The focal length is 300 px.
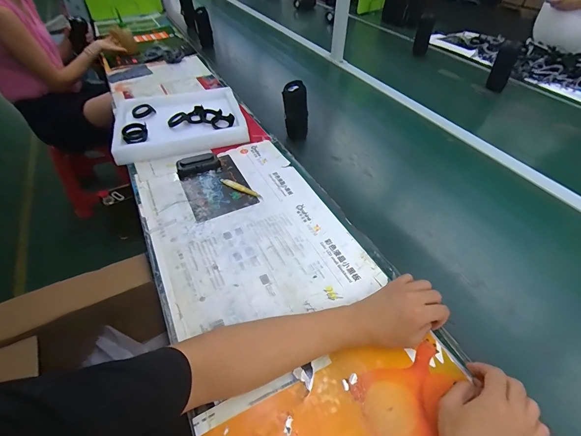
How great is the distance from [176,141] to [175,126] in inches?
3.02

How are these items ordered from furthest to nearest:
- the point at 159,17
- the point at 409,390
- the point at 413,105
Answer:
the point at 159,17 → the point at 413,105 → the point at 409,390

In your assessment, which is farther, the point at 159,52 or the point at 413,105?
the point at 159,52

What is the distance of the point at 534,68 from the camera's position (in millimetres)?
1221

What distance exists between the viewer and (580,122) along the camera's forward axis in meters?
1.172

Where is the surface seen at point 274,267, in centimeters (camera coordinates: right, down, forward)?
(-3.1, 9.3, 57.1)

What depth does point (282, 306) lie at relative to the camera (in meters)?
0.520

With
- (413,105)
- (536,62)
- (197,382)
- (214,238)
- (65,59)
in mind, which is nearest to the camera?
(197,382)

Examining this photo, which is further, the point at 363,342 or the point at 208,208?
the point at 208,208

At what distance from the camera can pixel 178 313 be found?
0.511 meters

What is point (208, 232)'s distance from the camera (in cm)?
63.4

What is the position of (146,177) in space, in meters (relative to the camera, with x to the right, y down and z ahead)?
(-0.360, -0.100, 0.758)

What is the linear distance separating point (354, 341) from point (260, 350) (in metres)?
0.133

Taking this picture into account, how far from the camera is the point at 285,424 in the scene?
0.397 metres

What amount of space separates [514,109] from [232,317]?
1.409m

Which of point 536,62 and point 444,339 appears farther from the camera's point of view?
point 536,62

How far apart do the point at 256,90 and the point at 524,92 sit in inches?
42.68

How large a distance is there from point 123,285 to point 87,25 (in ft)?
3.847

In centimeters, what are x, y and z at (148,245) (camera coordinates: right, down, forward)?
(-29.0, 5.6, 61.8)

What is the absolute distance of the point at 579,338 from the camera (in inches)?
28.86

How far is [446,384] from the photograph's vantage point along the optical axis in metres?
0.431

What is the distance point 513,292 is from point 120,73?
156.1cm

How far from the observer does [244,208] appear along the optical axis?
27.00 inches
